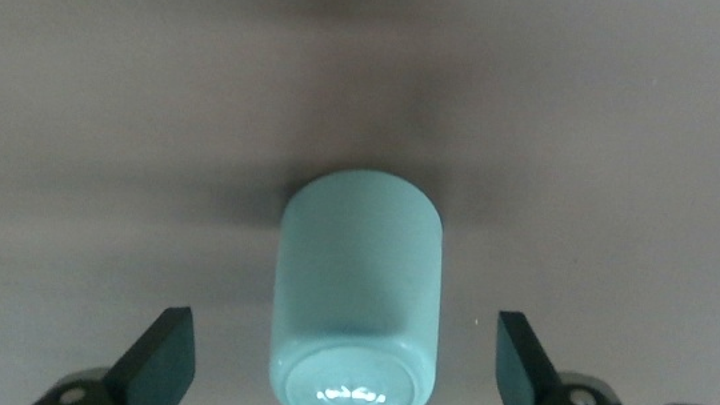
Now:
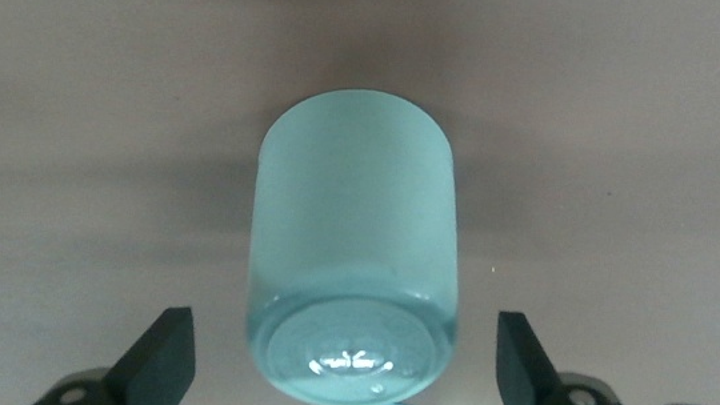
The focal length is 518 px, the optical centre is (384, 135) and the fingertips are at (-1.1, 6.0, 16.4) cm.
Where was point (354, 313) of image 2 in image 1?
[354, 357]
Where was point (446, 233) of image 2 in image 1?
[430, 297]
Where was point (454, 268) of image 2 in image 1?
[435, 325]
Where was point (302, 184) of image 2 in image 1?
[316, 252]
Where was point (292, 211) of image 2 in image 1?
[308, 274]
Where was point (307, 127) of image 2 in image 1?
[322, 202]
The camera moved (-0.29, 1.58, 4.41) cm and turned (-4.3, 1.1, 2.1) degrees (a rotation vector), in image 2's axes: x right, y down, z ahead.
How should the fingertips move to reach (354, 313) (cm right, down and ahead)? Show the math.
In image 1: (354, 357)
Lens distortion: small
With the camera's turn undone = (354, 357) rotated by (4.3, -1.1, -2.1) degrees = (352, 314)
Disparity in x = 352 - 354 = -2 px, too small to triangulate
Depth: about 12.5 cm
Right of the camera = (x - centre x) * depth / focal length = (354 - 384) * 12.5 / 518 = -0.7 cm
Down from the camera = (y - centre y) * depth / focal length = (313 - 135) * 12.5 / 518 = 4.3 cm
Offset = (right, down, depth) - fingertips = (-0.7, 4.3, 12.5) - (-1.1, 6.0, 16.4) = (0.4, -1.7, -3.9) cm
Between the fingers? no
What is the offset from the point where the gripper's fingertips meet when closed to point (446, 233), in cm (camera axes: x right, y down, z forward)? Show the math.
In image 1: (430, 297)
Lens distortion: small
With the camera's turn undone = (430, 297) rotated by (4.3, -1.1, -2.1) degrees = (424, 253)
Disparity in x = 424 - 446 = -22 px
Pixels from centre = 424 - 384 = 40 px
Depth = (focal length * move right - pixels from centre * move ahead) / disparity = (518 * (-0.29) - 40 * 4.41) / (-22) = (-150.22 - 176.4) / (-22) = -326.62 / (-22) = 14.8 cm
Right of the camera = (x - centre x) * depth / focal length = (446 - 384) * 14.8 / 518 = 1.8 cm
Down from the camera = (y - centre y) * depth / focal length = (233 - 135) * 14.8 / 518 = 2.8 cm
Offset = (right, down, depth) - fingertips = (1.8, 2.8, 14.8) - (-1.1, 6.0, 16.4) = (2.9, -3.2, -1.6) cm
Between the fingers? no
